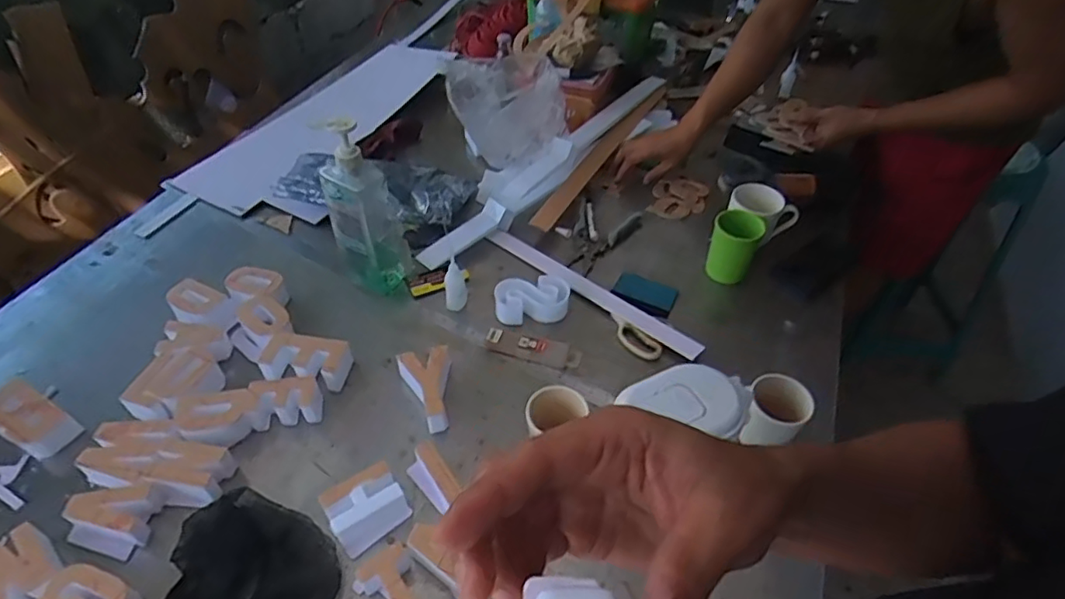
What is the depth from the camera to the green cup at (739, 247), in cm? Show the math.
Opposite edges: (746, 211), (722, 284)
Physical size parallel to the image plane ≈ 12.4 cm
Size in pixels = √((746 - 722)² + (284 - 211)²) = 77 px
Focal length ≈ 600 px
Distance from the camera = focal length × physical size / size in pixels = 600 × 12.4 / 77 = 96.6 cm
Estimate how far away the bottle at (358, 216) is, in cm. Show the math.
Opposite edges: (330, 119), (389, 294)
Physical size parallel to the image plane ≈ 26.9 cm
Size in pixels = √((389 - 330)² + (294 - 119)²) = 185 px
Distance from the camera = focal length × physical size / size in pixels = 600 × 26.9 / 185 = 87.2 cm
